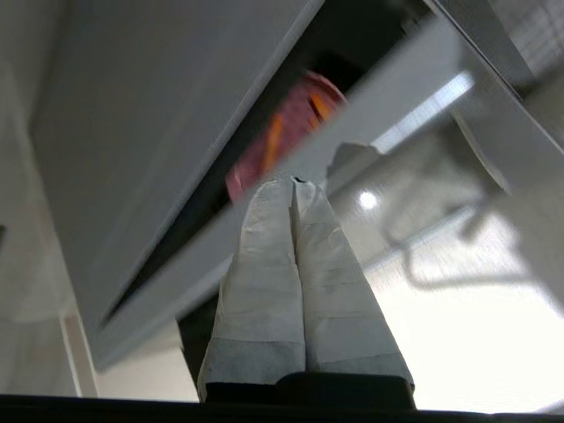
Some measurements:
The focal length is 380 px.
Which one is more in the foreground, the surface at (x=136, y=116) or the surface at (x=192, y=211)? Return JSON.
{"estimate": "surface at (x=192, y=211)"}
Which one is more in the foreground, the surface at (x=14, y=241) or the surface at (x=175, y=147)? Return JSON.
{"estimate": "surface at (x=175, y=147)"}
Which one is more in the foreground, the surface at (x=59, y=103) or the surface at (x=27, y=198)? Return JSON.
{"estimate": "surface at (x=59, y=103)"}
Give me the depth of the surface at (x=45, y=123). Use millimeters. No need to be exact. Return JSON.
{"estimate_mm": 435}
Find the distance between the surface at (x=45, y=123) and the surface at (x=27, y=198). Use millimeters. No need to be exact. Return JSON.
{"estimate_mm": 282}
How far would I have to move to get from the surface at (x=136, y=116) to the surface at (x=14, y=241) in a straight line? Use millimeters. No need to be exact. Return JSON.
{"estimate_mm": 629}
